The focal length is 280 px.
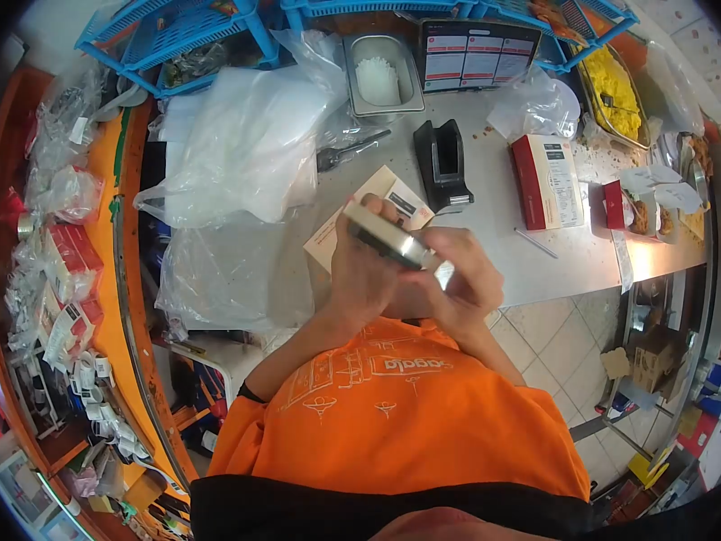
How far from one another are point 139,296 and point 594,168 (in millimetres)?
1178

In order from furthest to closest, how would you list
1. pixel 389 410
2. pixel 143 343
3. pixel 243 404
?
pixel 143 343
pixel 243 404
pixel 389 410

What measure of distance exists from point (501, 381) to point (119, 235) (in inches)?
31.08

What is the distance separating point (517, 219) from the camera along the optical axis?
462mm

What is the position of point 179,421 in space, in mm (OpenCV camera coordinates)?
(-933, 775, 1044)

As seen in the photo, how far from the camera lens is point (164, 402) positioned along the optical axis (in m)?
0.590

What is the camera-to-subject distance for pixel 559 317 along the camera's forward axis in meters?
1.269

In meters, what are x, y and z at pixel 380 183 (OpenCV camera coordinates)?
(0.029, -0.129, 0.398)

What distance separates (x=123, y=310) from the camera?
0.498 m

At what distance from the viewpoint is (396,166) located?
1.504 ft

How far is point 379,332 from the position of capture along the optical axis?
1.108 feet

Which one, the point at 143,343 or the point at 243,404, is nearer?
the point at 243,404

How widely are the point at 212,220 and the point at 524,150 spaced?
585 millimetres

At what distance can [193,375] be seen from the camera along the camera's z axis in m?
1.057

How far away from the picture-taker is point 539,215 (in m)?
0.411

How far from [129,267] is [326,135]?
0.572 meters

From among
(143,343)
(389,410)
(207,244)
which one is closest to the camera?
(389,410)

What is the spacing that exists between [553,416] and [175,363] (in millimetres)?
1436

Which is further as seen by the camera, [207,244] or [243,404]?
[207,244]

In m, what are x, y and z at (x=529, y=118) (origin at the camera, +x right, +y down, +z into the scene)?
(0.343, -0.310, 0.422)

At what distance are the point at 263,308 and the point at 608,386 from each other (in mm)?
2199

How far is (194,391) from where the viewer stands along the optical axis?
1044mm

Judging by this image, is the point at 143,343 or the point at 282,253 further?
the point at 143,343
